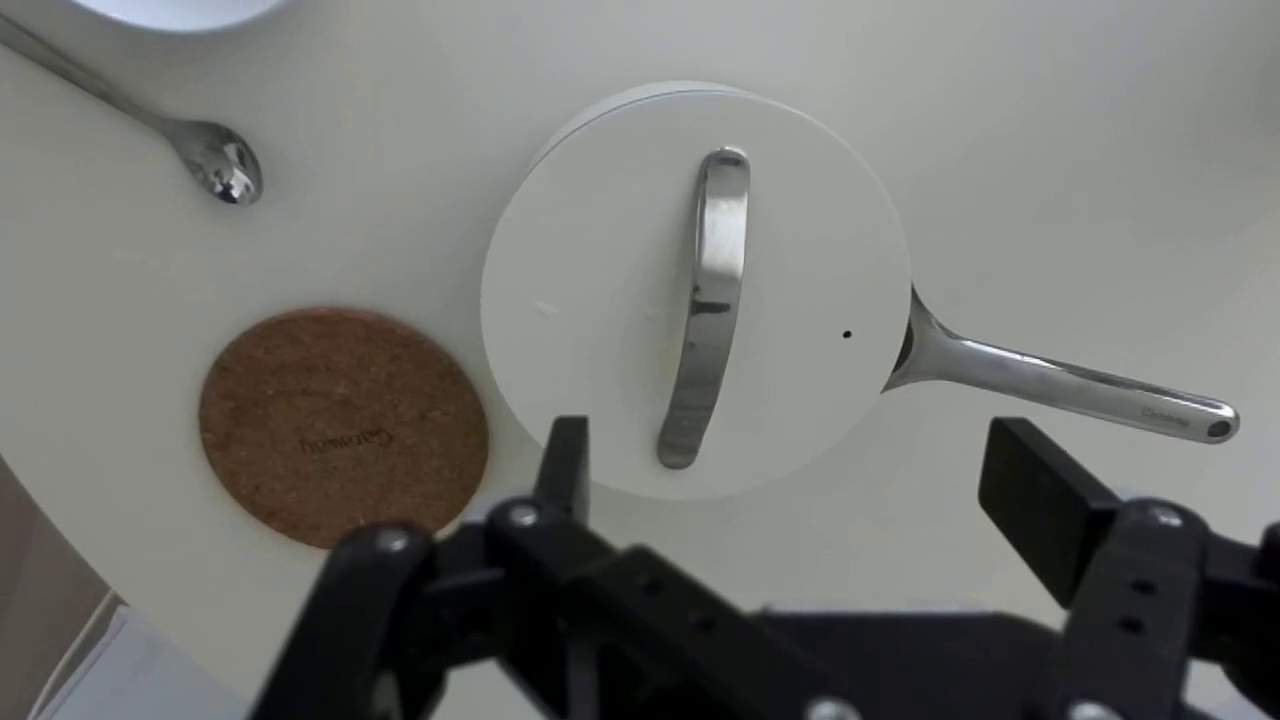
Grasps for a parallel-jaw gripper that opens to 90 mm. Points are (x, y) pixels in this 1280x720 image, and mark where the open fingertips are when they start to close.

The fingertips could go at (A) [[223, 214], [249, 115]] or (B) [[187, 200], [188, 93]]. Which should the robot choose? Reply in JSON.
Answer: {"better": "A", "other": "slips"}

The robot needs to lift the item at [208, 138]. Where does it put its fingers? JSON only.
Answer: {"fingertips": [[221, 212], [236, 110]]}

